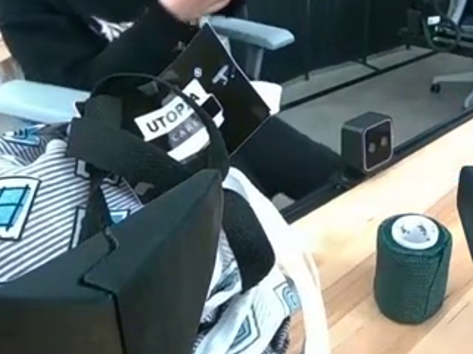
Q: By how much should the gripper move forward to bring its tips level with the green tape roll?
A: approx. 14.7 centimeters
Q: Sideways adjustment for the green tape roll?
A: right by 5.4 centimeters
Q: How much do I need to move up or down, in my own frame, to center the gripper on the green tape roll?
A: down by 11.7 centimeters
